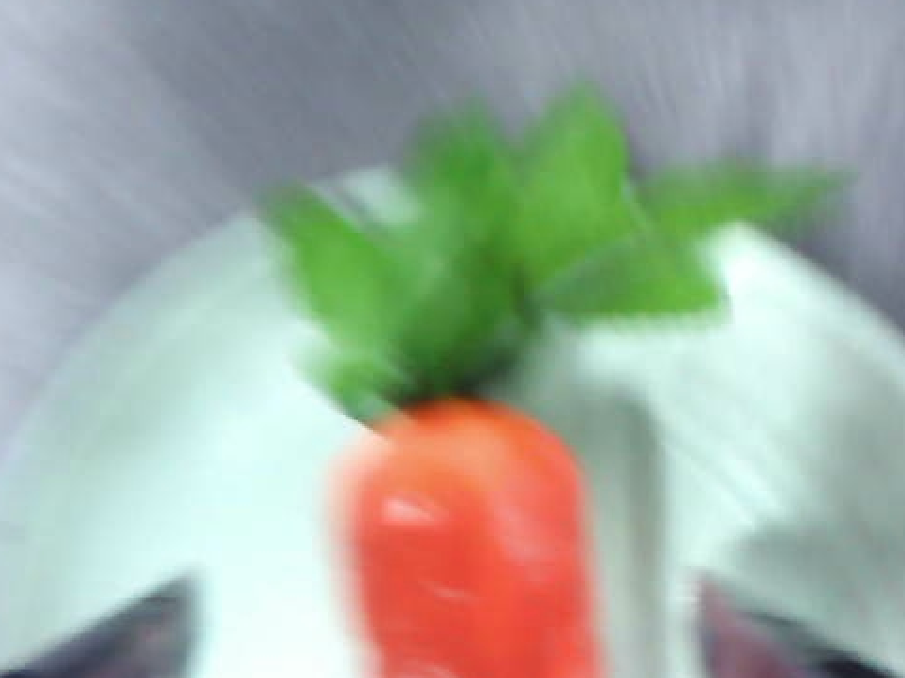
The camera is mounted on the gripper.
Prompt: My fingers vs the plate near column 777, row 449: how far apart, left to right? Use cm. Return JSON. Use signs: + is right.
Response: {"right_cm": 5.8}

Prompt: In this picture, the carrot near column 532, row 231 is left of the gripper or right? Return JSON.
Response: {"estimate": "right"}

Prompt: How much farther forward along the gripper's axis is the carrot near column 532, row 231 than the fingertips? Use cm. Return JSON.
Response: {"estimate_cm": 1.8}

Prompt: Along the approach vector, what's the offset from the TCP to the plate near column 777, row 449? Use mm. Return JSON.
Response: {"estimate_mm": 24}

